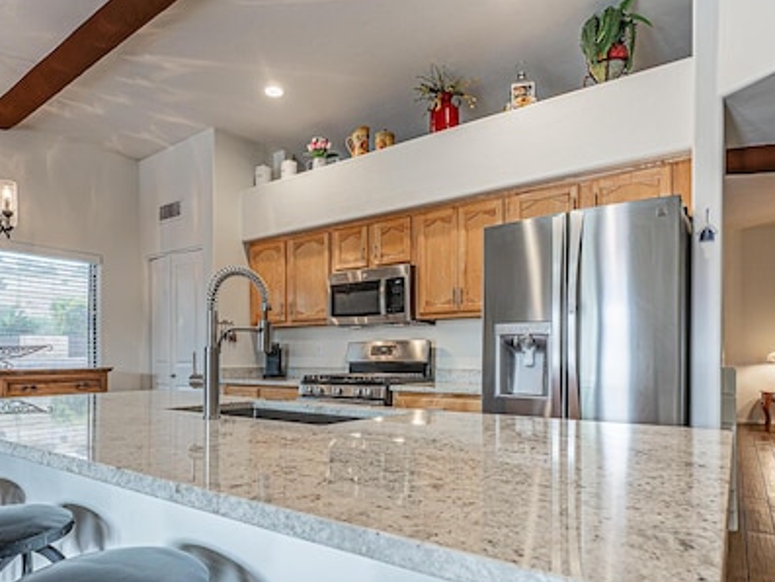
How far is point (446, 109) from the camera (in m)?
3.742
